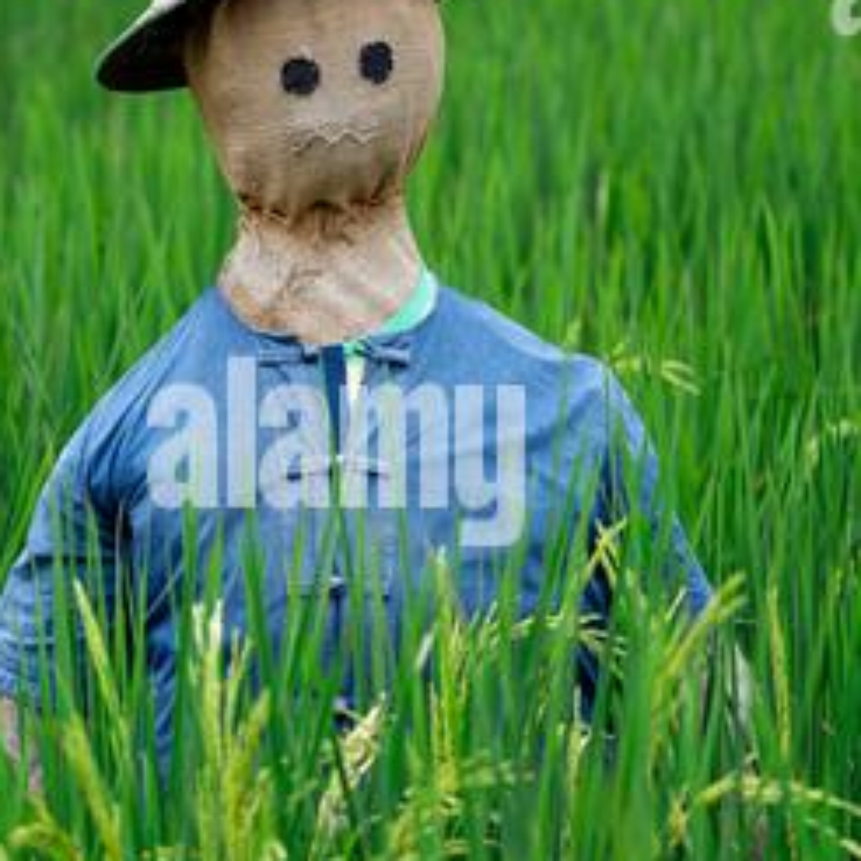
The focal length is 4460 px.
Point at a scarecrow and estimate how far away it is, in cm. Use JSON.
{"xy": [316, 320], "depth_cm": 345.9}
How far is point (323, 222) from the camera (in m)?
3.479
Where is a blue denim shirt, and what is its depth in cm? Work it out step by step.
Pixel: (288, 453)
Opposite edges: (29, 537), (638, 425)
Apparent span = √((638 - 29)² + (537 - 425)²) = 619 px
Actual span ≈ 47.7 cm
Depth = focal length × actual span / apparent span = 4460 × 47.7 / 619 = 343.7 cm
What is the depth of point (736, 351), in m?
4.359
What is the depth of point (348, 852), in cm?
302.1
